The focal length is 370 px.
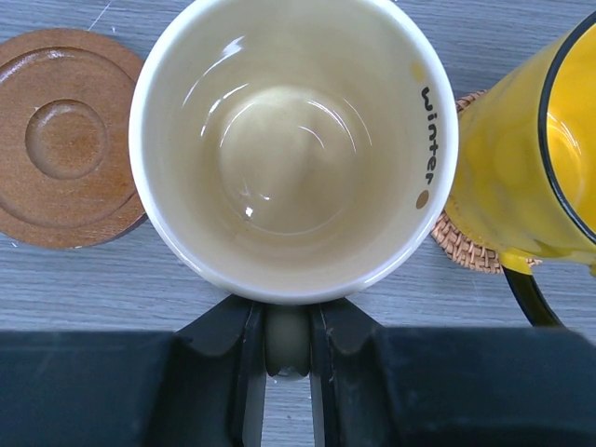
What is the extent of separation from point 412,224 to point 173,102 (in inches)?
2.86

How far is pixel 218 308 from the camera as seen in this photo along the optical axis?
9.4 centimetres

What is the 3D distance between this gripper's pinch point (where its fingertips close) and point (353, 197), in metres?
0.040

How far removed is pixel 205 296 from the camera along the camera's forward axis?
0.192 metres

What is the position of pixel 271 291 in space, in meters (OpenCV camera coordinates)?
(-0.005, 0.016, 0.092)

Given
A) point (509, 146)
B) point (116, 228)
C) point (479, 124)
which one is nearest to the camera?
point (509, 146)

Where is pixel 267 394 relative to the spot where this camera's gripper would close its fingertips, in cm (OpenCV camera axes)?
(-1.1, 7.1, 4.4)

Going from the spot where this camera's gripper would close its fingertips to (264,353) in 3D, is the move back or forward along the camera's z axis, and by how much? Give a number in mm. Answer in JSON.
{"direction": "back", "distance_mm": 53}

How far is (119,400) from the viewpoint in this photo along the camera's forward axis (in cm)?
3.0

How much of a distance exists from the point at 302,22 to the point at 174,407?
10.0cm

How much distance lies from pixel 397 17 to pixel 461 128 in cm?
9.2

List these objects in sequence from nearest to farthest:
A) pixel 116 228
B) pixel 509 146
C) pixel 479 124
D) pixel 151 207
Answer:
pixel 151 207, pixel 509 146, pixel 479 124, pixel 116 228

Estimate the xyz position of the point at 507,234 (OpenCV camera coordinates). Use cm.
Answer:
(8.5, 0.3, 14.4)

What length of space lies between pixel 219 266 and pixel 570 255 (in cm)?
12.0

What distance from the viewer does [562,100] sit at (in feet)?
0.567

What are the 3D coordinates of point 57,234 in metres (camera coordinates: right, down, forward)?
(-0.117, 0.003, 0.179)

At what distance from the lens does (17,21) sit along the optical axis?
0.618 feet

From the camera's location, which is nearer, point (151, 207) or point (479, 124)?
point (151, 207)

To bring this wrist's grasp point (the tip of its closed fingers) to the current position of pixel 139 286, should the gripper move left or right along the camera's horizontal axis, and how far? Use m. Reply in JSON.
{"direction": "left", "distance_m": 0.078}

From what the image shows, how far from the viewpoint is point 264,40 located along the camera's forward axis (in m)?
0.108

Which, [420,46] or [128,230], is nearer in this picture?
[420,46]

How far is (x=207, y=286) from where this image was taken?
19.2cm

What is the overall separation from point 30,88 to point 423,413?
0.223 m

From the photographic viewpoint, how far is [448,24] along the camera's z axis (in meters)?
0.201

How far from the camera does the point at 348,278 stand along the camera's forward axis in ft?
0.305

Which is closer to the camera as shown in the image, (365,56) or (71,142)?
(365,56)

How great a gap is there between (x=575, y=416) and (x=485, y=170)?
12.6cm
